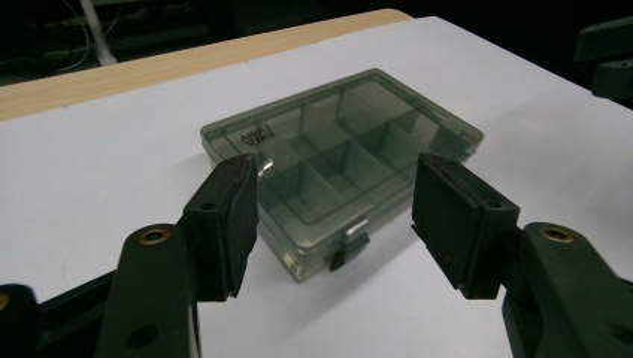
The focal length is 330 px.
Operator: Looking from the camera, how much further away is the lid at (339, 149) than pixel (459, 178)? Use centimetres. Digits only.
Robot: 17.8
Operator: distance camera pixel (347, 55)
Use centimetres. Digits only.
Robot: 44.3
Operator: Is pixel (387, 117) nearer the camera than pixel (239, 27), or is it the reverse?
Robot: pixel (387, 117)
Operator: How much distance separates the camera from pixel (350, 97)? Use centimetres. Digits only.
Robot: 31.5
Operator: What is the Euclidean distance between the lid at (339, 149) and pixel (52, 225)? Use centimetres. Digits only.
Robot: 21.7
